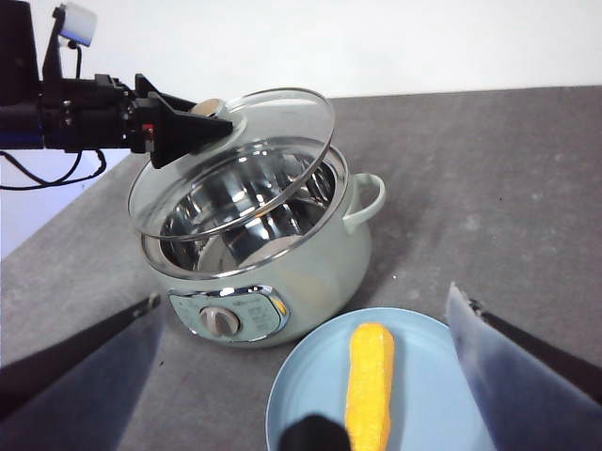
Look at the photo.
If the robot picked up the lid, it would carry it to the yellow corn by moving it to the right in the frame.
Relative to the yellow corn located at [371, 345], the plate located at [435, 415] is, in the camera's directions, 5.1 cm to the right, 5.2 cm down and 2.7 cm back.
Along the image's vertical axis, the lid is displaced from the yellow corn in this direction: up.
In terms of distance from the viewer, the lid is, compared with the plate located at [435, 415], farther.
